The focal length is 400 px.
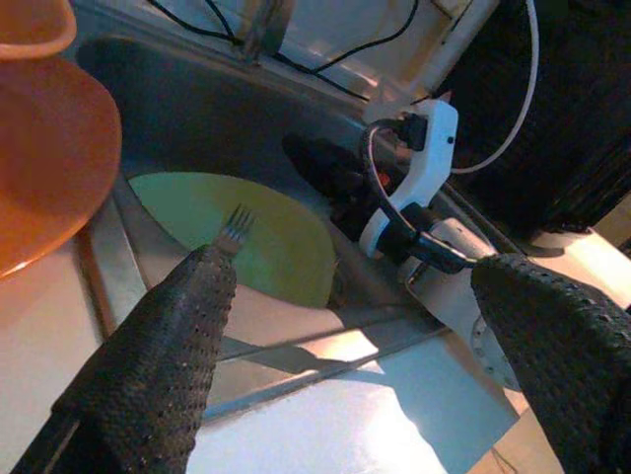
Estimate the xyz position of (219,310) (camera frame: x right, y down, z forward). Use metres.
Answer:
(-0.022, 0.016, 0.090)

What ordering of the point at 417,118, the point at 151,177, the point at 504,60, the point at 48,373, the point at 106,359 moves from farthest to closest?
1. the point at 504,60
2. the point at 151,177
3. the point at 417,118
4. the point at 48,373
5. the point at 106,359

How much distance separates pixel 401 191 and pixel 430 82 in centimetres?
43.8

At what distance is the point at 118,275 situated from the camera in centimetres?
17.9

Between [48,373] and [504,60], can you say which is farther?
[504,60]

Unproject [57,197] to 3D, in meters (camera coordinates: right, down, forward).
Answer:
(-0.121, -0.020, 0.185)

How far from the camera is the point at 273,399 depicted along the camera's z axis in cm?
18.5

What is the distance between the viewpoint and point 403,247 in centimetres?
27.5

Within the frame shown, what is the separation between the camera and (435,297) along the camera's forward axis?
27.8 cm

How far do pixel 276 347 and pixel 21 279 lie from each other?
11.4 centimetres

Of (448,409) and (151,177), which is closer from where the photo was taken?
(448,409)

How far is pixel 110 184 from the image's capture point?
201 mm

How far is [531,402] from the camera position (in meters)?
0.08

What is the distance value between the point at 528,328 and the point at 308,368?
0.14 metres

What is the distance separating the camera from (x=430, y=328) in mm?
288

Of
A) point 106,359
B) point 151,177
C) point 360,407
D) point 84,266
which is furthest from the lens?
point 151,177

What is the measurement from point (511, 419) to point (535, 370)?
0.783 feet

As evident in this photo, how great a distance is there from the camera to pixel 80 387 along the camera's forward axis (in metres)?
0.06

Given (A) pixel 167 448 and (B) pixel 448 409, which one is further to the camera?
(B) pixel 448 409

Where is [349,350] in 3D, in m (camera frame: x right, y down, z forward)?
(0.019, 0.063, 0.231)

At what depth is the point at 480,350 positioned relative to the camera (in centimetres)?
26.5

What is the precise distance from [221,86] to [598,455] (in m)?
0.51
